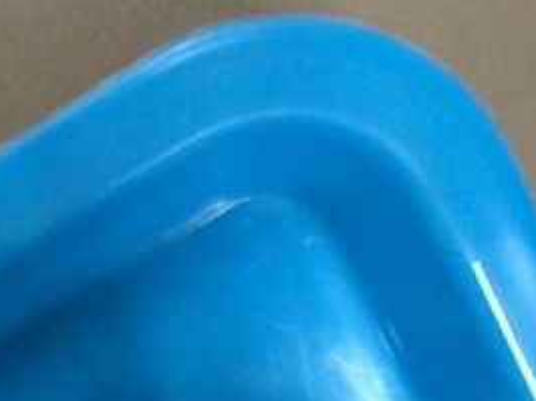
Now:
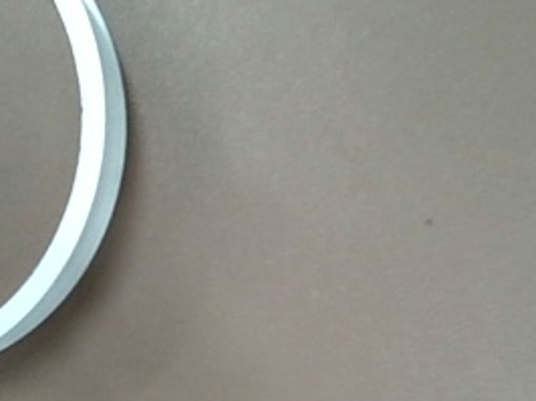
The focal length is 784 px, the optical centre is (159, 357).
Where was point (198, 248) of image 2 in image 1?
out of view
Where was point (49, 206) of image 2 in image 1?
out of view
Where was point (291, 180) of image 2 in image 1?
out of view
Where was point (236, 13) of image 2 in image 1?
out of view
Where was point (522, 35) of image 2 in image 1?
out of view
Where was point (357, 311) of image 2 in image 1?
out of view
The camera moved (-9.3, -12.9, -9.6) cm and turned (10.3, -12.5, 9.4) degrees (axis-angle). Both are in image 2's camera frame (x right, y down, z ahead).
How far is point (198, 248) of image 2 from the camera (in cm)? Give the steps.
Same point in image 1: out of view, so can't triangulate
Depth by eye ≈ 25.1 cm
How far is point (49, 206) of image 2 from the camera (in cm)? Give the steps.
Same point in image 1: out of view, so can't triangulate
Depth by eye ≈ 26.2 cm
